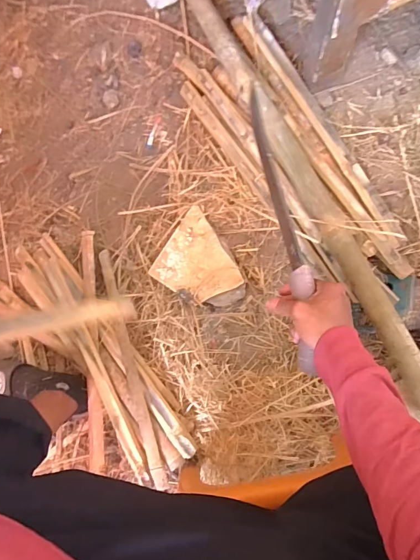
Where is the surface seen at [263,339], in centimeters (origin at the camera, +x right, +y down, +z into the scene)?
(9.9, 11.4, 68.5)

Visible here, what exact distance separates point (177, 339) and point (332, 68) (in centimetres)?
53.7

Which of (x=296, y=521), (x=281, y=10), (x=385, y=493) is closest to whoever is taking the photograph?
(x=385, y=493)

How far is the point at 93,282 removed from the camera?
27.48 inches

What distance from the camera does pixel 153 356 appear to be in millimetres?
680

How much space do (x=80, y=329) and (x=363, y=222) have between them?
1.694ft

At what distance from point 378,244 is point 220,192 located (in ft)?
0.962

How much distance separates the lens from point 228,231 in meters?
0.718

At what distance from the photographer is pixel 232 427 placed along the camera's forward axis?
0.602 metres

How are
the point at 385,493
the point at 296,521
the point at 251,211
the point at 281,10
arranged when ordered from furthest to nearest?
the point at 281,10 > the point at 251,211 > the point at 296,521 > the point at 385,493

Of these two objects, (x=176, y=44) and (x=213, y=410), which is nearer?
(x=213, y=410)

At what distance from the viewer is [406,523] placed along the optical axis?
0.281 meters

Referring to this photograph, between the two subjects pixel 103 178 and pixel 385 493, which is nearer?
pixel 385 493

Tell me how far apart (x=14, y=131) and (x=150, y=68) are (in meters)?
0.317

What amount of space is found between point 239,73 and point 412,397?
1.999 ft

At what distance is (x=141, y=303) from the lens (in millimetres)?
716

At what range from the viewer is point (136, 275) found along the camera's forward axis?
0.718 metres

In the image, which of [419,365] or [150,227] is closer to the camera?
[419,365]

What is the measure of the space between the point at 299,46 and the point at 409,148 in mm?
276

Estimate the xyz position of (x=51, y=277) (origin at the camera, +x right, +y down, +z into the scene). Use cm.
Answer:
(-29.4, -0.1, 69.7)

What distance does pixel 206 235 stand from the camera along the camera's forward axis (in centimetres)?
68.9

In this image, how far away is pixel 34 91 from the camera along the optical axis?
32.87 inches

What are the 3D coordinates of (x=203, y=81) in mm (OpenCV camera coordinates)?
(-13, -362, 733)
